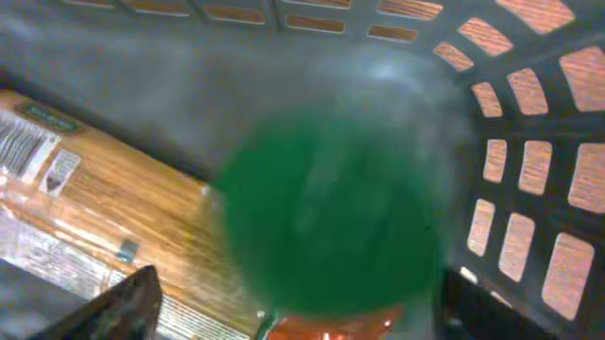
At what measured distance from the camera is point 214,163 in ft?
0.574

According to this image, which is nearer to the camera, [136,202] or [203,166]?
[136,202]

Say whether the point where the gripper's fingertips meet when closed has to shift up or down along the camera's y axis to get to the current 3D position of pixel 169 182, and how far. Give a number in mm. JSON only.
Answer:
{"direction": "up", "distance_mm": 28}

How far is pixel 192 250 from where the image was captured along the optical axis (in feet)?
0.498

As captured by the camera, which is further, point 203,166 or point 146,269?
point 203,166

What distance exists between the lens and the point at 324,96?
16.2 cm

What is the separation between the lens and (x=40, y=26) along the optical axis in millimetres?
166

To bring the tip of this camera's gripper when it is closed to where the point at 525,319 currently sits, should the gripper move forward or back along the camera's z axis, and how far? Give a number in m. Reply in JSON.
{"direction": "back", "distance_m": 0.032}

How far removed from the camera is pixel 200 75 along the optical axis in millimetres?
167

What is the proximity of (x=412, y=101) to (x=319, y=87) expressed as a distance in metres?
0.048

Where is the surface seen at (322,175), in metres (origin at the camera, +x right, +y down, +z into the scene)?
(0.012, 0.003, 0.164)

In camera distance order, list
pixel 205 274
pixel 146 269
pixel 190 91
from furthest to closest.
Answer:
pixel 190 91 > pixel 205 274 > pixel 146 269

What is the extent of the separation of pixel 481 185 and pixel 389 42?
82 millimetres

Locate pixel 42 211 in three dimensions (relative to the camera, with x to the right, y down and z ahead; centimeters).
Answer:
(-12.7, 2.1, 15.0)

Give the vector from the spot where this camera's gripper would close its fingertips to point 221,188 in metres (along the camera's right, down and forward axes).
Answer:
(-0.043, -0.024, 0.076)

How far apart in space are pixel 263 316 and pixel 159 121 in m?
0.120

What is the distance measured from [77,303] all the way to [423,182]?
9.15 inches

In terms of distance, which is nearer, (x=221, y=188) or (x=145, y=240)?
(x=145, y=240)

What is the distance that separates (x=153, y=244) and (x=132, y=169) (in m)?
0.041

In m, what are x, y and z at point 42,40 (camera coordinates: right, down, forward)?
(-0.142, -0.071, 0.168)

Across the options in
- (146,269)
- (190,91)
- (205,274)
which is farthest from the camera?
(190,91)

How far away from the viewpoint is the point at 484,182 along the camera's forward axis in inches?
5.75

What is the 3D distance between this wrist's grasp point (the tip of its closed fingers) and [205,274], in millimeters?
73

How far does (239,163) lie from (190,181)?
2.8 cm

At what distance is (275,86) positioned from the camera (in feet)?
0.541

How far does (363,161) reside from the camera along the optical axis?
0.163 metres

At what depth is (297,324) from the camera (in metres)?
0.148
